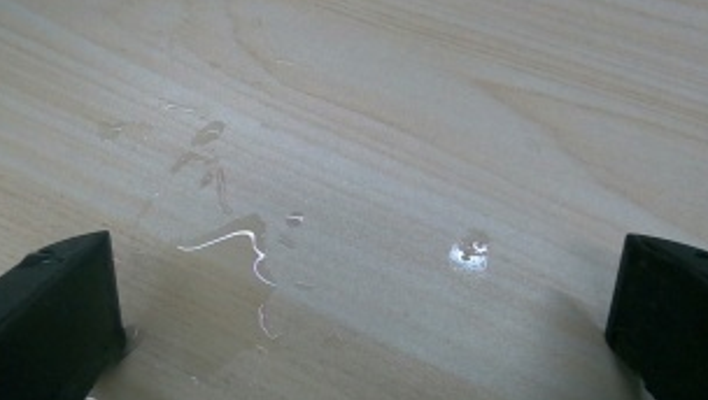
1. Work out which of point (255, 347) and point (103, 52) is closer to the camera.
Point (255, 347).
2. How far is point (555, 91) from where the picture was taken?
5.0 inches.
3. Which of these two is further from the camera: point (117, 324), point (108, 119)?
Point (108, 119).
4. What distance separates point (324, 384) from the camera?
3.5 inches.
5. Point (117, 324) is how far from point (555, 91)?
4.3 inches.
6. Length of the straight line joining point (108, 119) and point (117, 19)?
1.3 inches.
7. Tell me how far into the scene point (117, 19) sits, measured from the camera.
5.2 inches.
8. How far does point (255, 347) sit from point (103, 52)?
3.4 inches.
